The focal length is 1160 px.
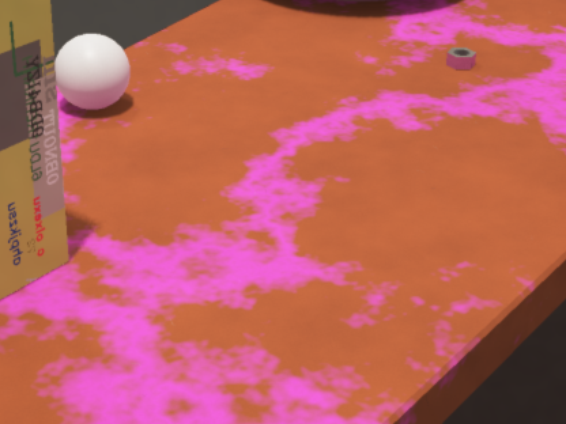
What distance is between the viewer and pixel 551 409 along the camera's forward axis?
1.76m

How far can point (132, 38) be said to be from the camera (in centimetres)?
75.5

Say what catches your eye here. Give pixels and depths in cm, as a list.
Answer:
- nut (460, 59): 71.8 cm
- ball (91, 71): 63.0 cm

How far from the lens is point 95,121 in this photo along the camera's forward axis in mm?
644

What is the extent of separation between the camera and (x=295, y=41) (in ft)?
2.49

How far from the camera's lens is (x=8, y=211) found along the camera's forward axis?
0.47m

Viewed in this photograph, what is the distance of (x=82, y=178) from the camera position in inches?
23.03
